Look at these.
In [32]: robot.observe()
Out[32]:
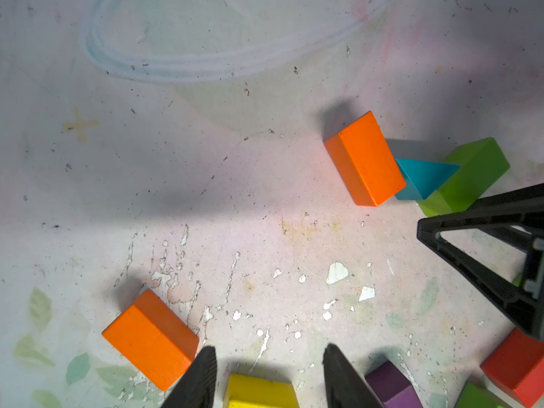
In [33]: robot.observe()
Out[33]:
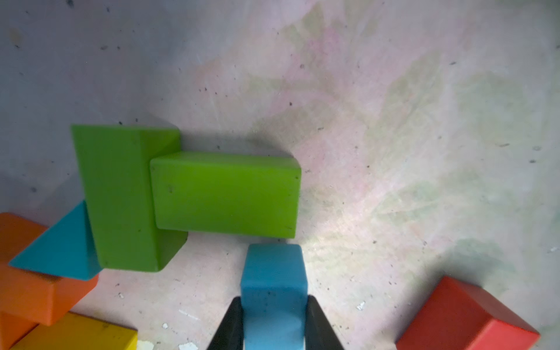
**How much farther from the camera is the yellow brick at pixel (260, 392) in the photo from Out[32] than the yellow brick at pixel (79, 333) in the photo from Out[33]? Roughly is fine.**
5 cm.

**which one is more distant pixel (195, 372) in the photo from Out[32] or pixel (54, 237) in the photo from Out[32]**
Pixel (54, 237) in the photo from Out[32].

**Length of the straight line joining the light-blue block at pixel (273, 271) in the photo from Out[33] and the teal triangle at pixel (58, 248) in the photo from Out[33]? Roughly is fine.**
Approximately 10 cm.

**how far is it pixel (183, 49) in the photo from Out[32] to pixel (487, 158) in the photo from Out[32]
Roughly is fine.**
Approximately 25 cm.

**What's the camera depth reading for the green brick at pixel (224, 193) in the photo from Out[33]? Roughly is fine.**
Approximately 8 cm.

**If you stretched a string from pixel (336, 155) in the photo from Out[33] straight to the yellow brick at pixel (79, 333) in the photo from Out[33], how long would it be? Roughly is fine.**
Approximately 19 cm.

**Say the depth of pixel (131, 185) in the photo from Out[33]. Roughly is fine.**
Approximately 8 cm.

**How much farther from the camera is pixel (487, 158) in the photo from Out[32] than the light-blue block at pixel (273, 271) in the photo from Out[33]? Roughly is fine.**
9 cm.

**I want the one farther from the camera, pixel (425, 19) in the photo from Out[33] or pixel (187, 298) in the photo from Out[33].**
Pixel (187, 298) in the photo from Out[33].

